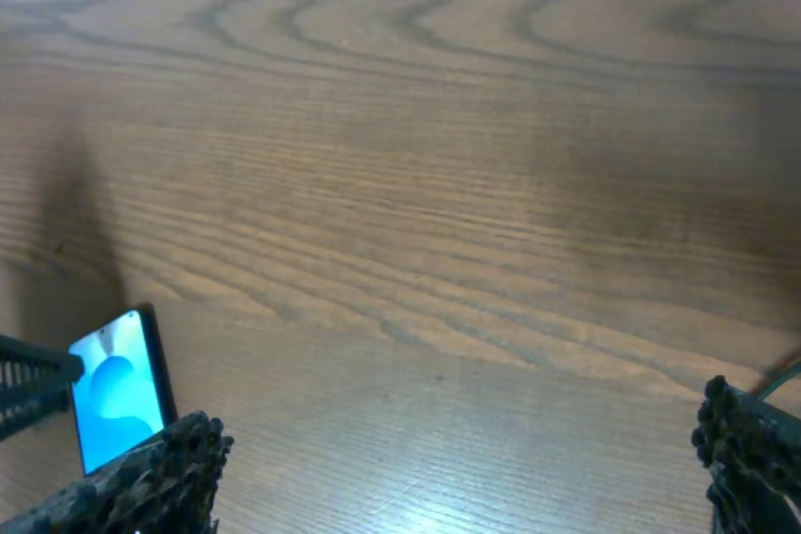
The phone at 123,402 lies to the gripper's left.
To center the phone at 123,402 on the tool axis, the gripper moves 9.1 inches left and 6.4 inches down.
